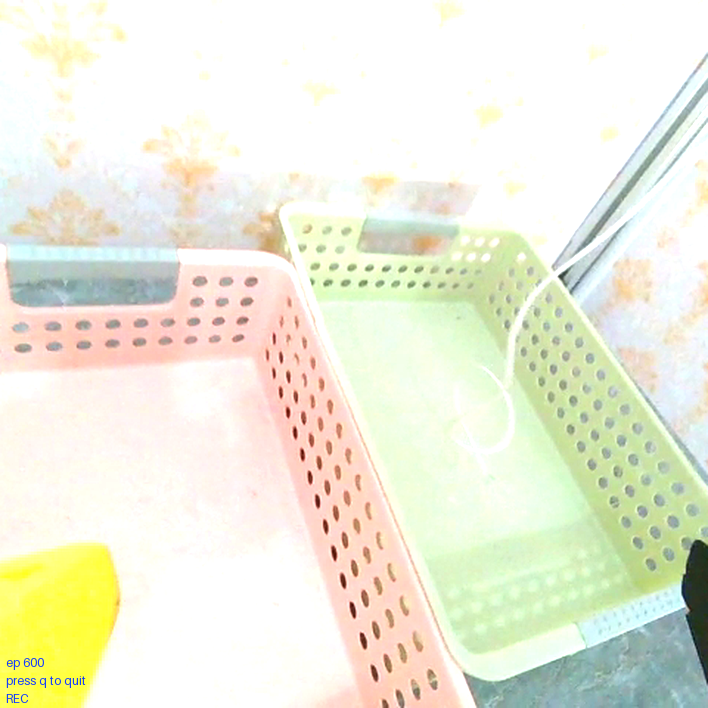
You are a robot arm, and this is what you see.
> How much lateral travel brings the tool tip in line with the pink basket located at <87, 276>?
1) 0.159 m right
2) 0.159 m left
2
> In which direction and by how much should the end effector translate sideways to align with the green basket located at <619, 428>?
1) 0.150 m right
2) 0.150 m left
1
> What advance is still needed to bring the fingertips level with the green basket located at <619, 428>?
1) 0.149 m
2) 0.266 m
2
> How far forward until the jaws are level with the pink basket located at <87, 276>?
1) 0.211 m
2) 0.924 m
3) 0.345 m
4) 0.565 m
1
